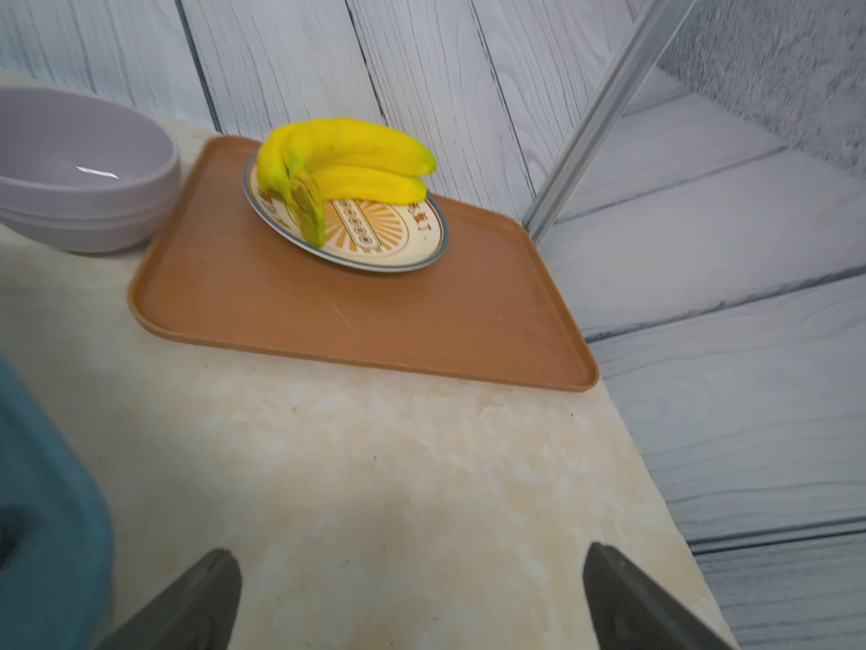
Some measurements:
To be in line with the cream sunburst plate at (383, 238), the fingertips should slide 0.03 m to the left.
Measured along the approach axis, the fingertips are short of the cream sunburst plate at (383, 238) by 0.29 m.
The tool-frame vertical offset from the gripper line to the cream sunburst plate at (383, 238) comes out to 0.02 m up.
